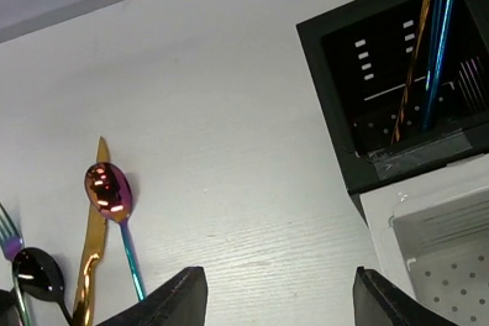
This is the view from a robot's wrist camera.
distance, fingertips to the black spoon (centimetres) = 34.0
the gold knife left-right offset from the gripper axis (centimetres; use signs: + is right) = -16.2
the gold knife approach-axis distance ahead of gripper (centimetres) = 19.2
